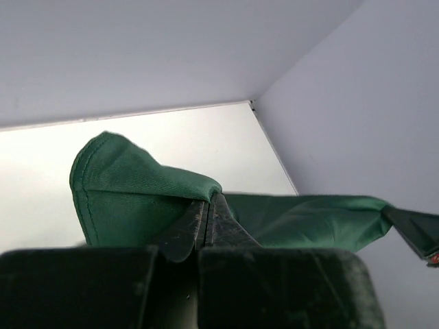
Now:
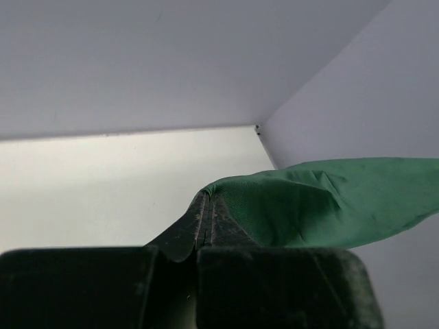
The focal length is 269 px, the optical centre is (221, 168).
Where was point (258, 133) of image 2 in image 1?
[253, 109]
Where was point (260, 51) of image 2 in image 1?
[263, 17]
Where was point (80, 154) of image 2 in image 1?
[53, 146]
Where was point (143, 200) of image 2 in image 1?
hidden
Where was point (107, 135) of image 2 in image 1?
[84, 120]
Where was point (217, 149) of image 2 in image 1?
[211, 130]
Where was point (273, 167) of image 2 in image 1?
[271, 149]
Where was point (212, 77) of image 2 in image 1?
[207, 49]
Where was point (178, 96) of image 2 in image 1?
[167, 72]
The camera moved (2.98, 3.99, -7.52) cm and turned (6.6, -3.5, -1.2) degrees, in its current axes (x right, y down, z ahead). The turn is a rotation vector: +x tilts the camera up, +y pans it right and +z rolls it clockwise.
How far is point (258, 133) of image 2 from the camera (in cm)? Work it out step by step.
Same point in image 1: (253, 109)
Lens distortion: small
With the camera's turn undone = (253, 109) rotated by (-6.6, 3.5, 1.2) degrees = (270, 141)
Shift in x = 270 − 258 = 12 px
Pixels from centre = 270 − 221 = 49 px
Depth = (focal length × move right − pixels from centre × move ahead) / shift = (269 × 2.98 − 49 × (-7.52)) / 12 = (801.62 − (-368.48)) / 12 = 1170.1 / 12 = 97.5 cm
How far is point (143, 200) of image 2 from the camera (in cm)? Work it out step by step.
Same point in image 1: hidden, so can't triangulate
Estimated depth ≈ 60.4 cm
